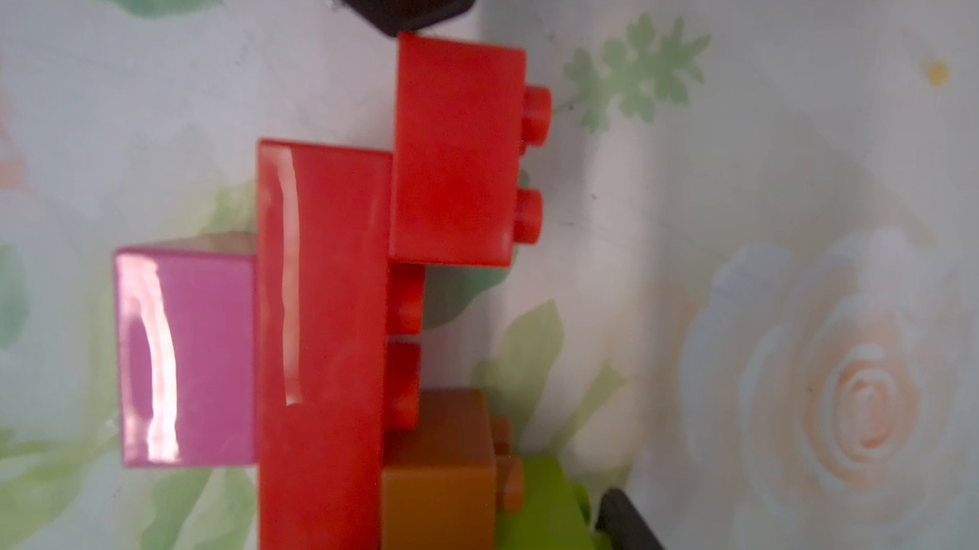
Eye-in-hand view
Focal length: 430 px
Is 10 centimeters more than the distance from the fingertips to the glossy magenta-pink square brick?
Answer: yep
